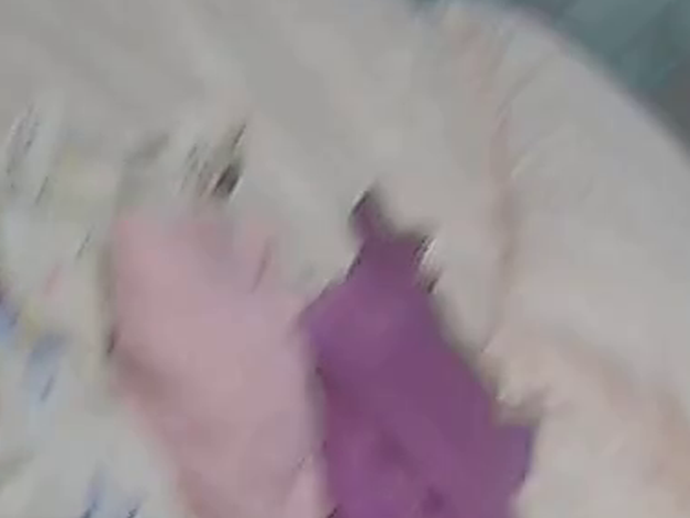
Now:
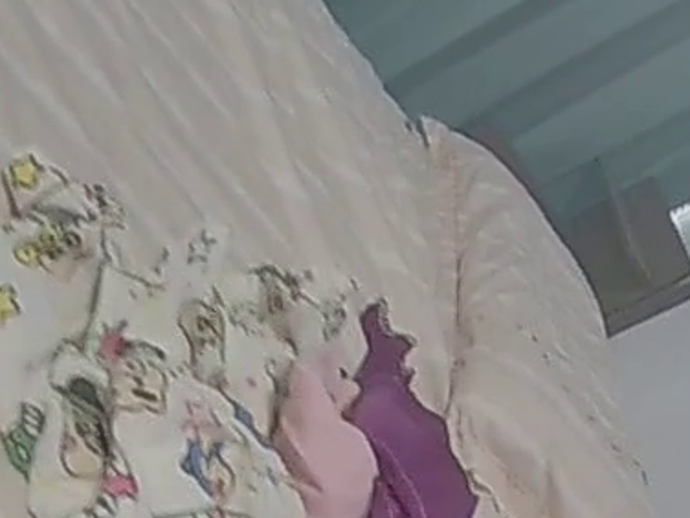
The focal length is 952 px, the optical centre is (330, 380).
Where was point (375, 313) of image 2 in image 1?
[369, 203]
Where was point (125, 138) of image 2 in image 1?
out of view
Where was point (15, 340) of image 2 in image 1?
out of view
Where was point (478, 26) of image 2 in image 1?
out of view
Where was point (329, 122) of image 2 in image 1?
out of view
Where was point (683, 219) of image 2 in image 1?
out of view
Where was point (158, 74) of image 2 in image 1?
out of view
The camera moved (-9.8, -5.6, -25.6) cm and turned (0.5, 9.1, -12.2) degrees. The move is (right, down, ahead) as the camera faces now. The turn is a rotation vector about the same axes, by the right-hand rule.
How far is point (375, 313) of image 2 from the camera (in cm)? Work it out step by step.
In image 1: (369, 203)
Lens distortion: small
Corrected for the turn = (369, 203) rotated by (-0.5, -9.1, 12.2) degrees = (254, 207)
Disparity in x = 254 - 375 = -121 px
Pixels from centre = 254 - 330 = -76 px
Depth = (focal length * move right - pixels from centre * move ahead) / disparity = (952 * (-9.8) - (-76) * (-25.6)) / (-121) = (-9329.6 - 1945.6) / (-121) = -11275.2 / (-121) = 93.2 cm
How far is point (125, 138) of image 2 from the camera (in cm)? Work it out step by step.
In image 1: out of view, so can't triangulate
Depth by eye: about 69.0 cm
